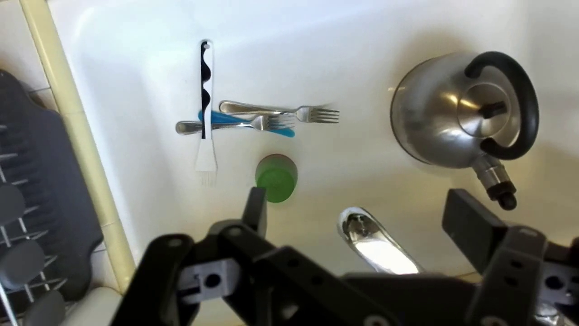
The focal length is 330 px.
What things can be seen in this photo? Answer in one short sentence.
A metal kettle, some forks, a blue-handled utensil, a green round object and a faucet are in view, along with a dark rack and the gripper.
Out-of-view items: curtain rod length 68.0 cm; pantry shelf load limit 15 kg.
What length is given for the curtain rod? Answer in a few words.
68.0 cm
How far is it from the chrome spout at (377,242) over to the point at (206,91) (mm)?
Roughly 432 millimeters in a straight line.
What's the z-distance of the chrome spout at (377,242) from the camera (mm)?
Around 247 millimeters.
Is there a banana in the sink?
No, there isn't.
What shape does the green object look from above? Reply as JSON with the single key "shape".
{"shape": "round"}
